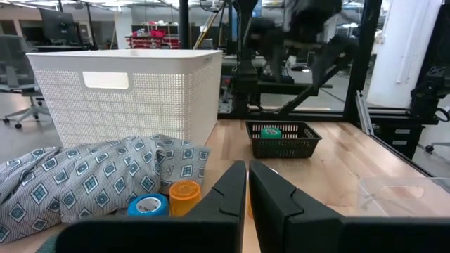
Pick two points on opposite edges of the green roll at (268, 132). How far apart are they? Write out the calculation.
Actual size ≈ 4.6 cm
Edges: (261, 132), (281, 132)
Size in pixels = 281 - 261 = 20 px
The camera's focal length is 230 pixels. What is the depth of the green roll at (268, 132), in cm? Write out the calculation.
Depth = focal length * actual size / size in pixels = 230 * 4.6 / 20 = 52.9 cm
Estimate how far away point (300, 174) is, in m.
0.457
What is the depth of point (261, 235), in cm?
8.4
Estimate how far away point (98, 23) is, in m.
4.079
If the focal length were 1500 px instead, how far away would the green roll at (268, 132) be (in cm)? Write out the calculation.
Depth = focal length * actual size / size in pixels = 1500 * 4.6 / 20 = 345.0 cm
